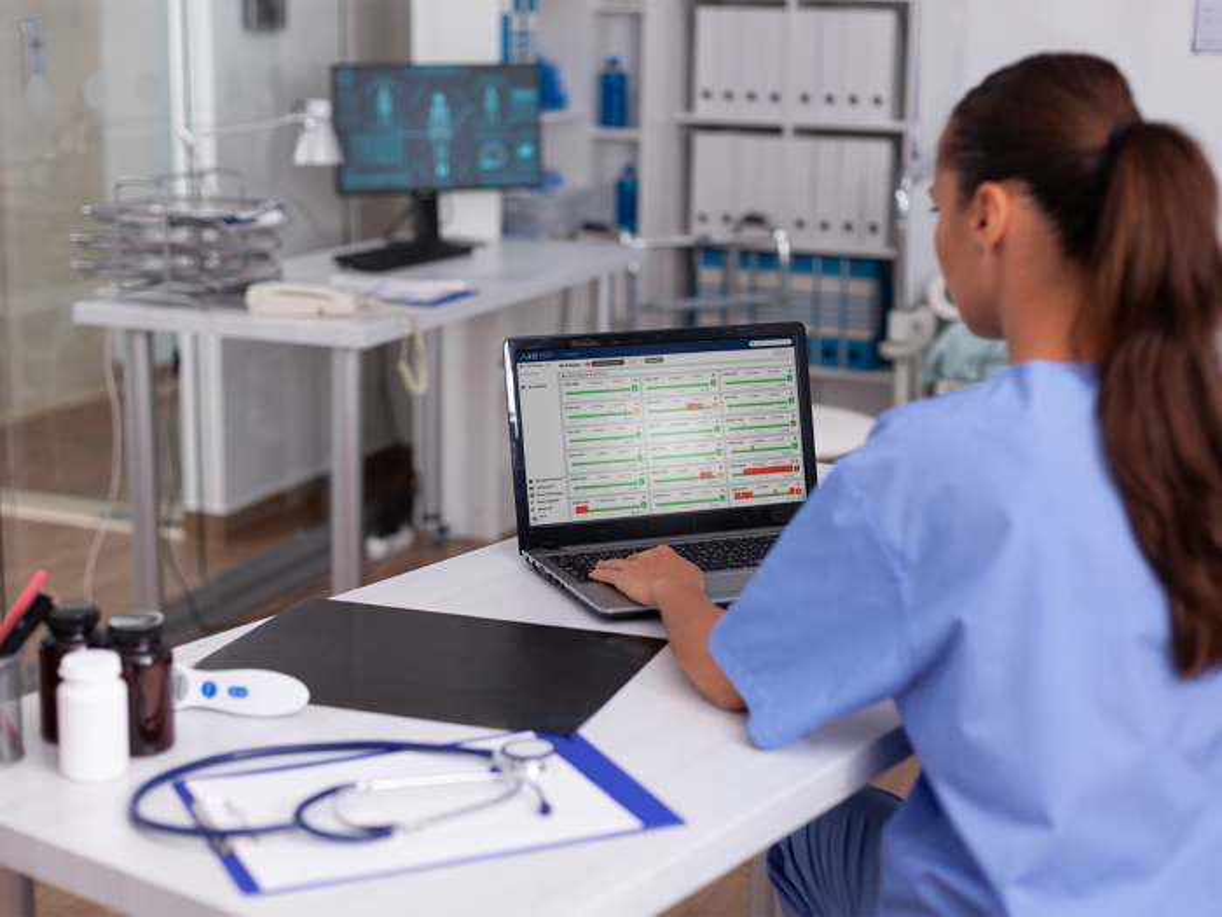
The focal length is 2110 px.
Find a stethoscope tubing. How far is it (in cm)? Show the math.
Location: (302, 806)
Edge pixels: (128, 813), (491, 753)
Span in pixels = √((491 − 128)² + (813 − 753)²) = 368 px
Actual span ≈ 28.7 cm
Depth = focal length × actual span / span in pixels = 2110 × 28.7 / 368 = 164.6 cm
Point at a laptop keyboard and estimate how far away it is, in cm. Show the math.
Location: (683, 549)
Edge pixels: (549, 559), (775, 542)
Span in pixels = √((775 − 549)² + (559 − 542)²) = 227 px
Actual span ≈ 24.3 cm
Depth = focal length × actual span / span in pixels = 2110 × 24.3 / 227 = 225.9 cm
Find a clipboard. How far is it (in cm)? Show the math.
Location: (437, 846)
Edge pixels: (196, 821), (671, 811)
Span in pixels = √((671 − 196)² + (821 − 811)²) = 475 px
Actual span ≈ 37.7 cm
Depth = focal length × actual span / span in pixels = 2110 × 37.7 / 475 = 167.5 cm
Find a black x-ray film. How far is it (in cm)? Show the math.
Location: (442, 666)
Edge pixels: (201, 662), (627, 680)
Span in pixels = √((627 − 201)² + (680 − 662)²) = 426 px
Actual span ≈ 39.8 cm
Depth = focal length × actual span / span in pixels = 2110 × 39.8 / 426 = 197.1 cm
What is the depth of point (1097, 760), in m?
1.694
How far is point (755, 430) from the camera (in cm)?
231.8
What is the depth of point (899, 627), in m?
1.706
